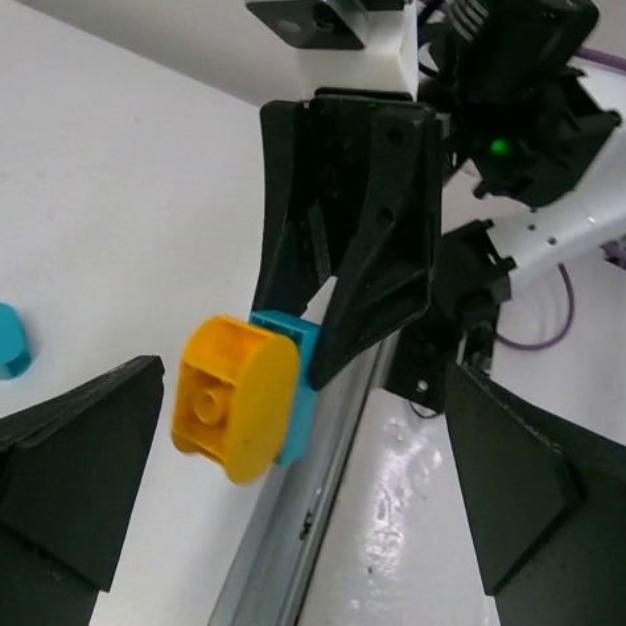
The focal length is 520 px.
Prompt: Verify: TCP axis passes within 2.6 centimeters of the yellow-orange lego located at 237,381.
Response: no

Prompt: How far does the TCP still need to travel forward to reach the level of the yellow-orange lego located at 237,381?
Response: ~0.7 inches

